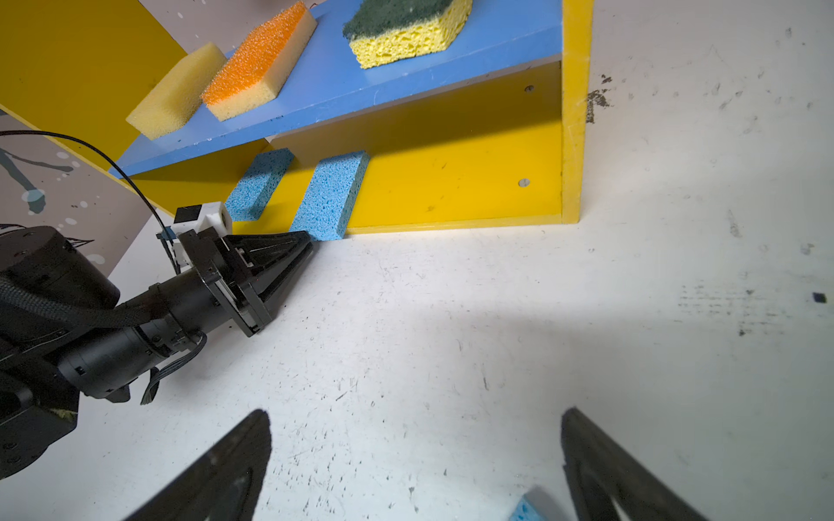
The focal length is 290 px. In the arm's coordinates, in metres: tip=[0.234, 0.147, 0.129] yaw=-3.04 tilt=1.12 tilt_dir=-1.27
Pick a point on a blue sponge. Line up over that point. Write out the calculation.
Blue sponge: pixel (325, 209)
Spot straight below the gripper: (488, 453)
Gap right in the picture ≈ -0.152 m
Gap up in the picture ≈ 0.226 m
Picture right, in the arm's axes = (cos(yaw), sin(yaw)) = (cos(-3.04), sin(-3.04)) = (-0.995, -0.101)
Picture up, in the arm's axes = (-sin(yaw), cos(yaw)) = (0.101, -0.995)
Move = gap right · picture right + gap up · picture up = -0.152 · (-0.995, -0.101) + 0.226 · (0.101, -0.995) = (0.174, -0.210) m
Target = tip + move = (0.234, 0.147) + (0.174, -0.210) = (0.408, -0.063) m
Distance to move = √(0.174² + (-0.210)²) = 0.273 m
Lined up to begin with (within 0.02 m)? 0.273 ≥ 0.02, so no
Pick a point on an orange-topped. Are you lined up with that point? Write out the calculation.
Orange-topped: pixel (247, 84)
Spot straight below the gripper: (488, 453)
Gap right in the picture ≈ -0.126 m
Gap up in the picture ≈ 0.221 m
Picture right, in the arm's axes = (cos(yaw), sin(yaw)) = (cos(-3.04), sin(-3.04)) = (-0.995, -0.101)
Picture up, in the arm's axes = (-sin(yaw), cos(yaw)) = (0.101, -0.995)
Move = gap right · picture right + gap up · picture up = -0.126 · (-0.995, -0.101) + 0.221 · (0.101, -0.995) = (0.148, -0.207) m
Target = tip + move = (0.234, 0.147) + (0.148, -0.207) = (0.382, -0.060) m
Distance to move = √(0.148² + (-0.207)²) = 0.254 m
Lined up (within 0.02 m)? 0.254 ≥ 0.02, so no
